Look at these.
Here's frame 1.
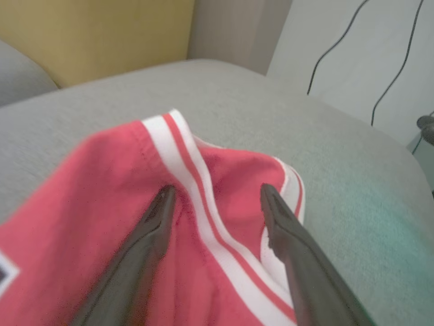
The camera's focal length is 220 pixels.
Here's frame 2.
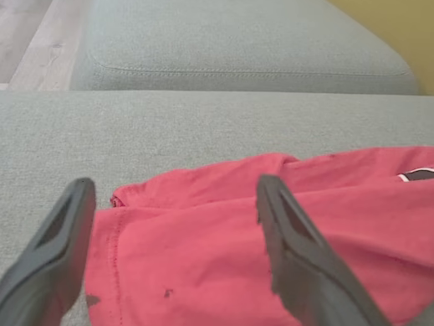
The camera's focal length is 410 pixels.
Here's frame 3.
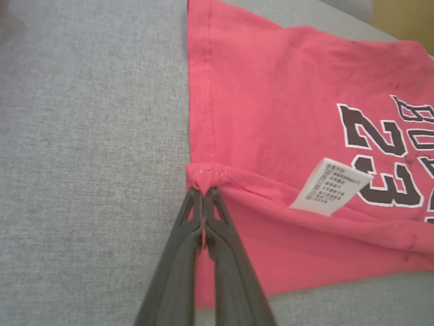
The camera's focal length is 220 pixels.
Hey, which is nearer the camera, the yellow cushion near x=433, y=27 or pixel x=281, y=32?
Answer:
Pixel x=281, y=32.
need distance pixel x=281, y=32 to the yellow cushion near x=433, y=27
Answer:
22.1 inches.
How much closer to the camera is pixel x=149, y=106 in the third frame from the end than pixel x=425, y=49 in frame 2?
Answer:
18.9 inches.
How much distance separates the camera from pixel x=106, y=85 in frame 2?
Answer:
23.1 inches.
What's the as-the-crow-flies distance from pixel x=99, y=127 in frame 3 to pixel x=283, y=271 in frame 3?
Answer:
5.7 inches.
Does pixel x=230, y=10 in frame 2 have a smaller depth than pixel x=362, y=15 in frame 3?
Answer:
No.
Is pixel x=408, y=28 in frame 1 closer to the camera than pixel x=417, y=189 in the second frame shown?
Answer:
No.
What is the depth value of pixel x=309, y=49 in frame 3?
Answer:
8.3 inches.
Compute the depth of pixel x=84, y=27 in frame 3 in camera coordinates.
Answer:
5.9 inches.
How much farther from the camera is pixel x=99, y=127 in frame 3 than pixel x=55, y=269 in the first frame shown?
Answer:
2.5 inches.
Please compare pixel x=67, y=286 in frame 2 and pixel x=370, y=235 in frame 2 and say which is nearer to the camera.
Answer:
Pixel x=67, y=286 in frame 2.
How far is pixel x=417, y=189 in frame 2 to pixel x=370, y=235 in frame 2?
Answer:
1.6 inches.
